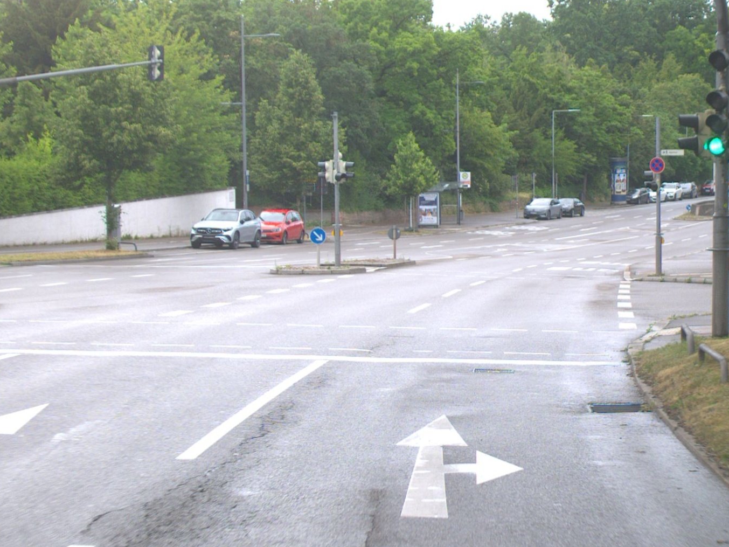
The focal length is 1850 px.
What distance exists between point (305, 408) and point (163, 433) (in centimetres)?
216

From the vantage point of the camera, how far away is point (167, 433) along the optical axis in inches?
526

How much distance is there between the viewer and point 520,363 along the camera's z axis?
66.0 feet

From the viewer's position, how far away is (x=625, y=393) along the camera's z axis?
54.9ft

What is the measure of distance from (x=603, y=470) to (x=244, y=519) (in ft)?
9.42

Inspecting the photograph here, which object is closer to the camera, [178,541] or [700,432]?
[178,541]

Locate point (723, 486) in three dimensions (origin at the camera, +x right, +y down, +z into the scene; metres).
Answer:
(2.11, 1.25, 10.83)

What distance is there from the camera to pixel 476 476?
1132 cm

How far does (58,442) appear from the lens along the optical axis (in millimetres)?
12529

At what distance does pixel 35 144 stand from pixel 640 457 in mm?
67468

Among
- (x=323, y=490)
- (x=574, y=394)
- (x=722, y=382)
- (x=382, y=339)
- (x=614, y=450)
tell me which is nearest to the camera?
(x=323, y=490)

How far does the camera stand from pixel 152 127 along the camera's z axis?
6488 cm

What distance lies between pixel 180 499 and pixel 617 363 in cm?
1074

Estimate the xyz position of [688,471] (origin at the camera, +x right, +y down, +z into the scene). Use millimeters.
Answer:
(2061, 1254, 11710)

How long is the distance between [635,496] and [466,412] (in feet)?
14.8

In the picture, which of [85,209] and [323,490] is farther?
[85,209]

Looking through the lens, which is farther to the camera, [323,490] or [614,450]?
[614,450]

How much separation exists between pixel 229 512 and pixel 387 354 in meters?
11.3

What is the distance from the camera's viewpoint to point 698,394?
15.1 meters

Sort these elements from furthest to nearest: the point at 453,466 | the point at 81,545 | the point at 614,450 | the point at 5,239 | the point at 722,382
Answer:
the point at 5,239 > the point at 722,382 > the point at 614,450 > the point at 453,466 > the point at 81,545

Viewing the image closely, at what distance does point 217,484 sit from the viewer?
10.8 m

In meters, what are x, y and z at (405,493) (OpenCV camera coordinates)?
(0.24, 1.26, 10.60)

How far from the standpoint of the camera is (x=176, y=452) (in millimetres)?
12206
